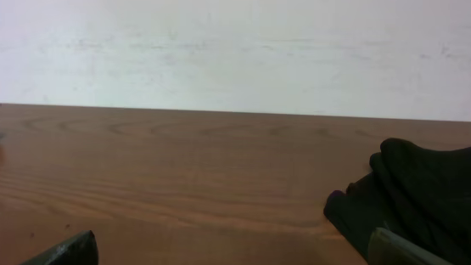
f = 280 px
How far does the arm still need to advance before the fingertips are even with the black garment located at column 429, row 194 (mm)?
~197 millimeters.
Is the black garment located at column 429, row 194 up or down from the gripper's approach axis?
Down.
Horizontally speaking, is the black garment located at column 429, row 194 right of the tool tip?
Yes.
